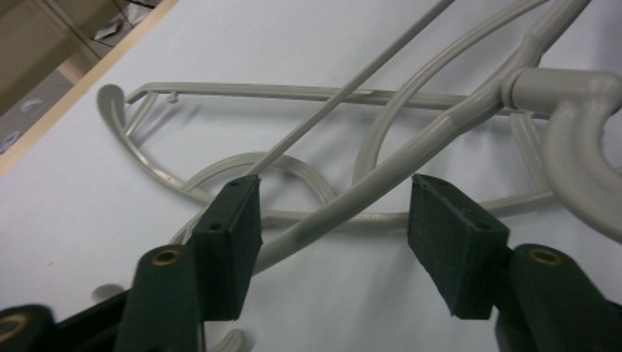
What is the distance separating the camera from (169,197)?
0.240m

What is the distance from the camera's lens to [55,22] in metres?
1.344

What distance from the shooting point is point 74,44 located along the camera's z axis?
1.425 metres

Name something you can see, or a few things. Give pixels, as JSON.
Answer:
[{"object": "hook", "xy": [578, 138]}]

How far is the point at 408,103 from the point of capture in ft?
0.692

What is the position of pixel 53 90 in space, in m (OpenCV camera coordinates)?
(-1.598, -0.535, 1.958)

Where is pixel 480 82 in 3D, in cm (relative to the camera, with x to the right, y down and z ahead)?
(11.5, -6.4, 21.5)

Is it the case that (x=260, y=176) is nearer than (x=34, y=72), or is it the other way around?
(x=260, y=176)

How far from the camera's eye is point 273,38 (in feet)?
1.053

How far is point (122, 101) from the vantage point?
32.3 centimetres

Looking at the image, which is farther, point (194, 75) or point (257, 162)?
point (194, 75)

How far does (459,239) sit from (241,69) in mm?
279

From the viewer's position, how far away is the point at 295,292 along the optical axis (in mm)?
172

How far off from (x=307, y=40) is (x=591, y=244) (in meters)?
0.261

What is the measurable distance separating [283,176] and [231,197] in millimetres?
129

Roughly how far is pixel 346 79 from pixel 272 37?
11.7 cm

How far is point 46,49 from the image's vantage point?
1352mm

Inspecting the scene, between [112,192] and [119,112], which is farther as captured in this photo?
[119,112]
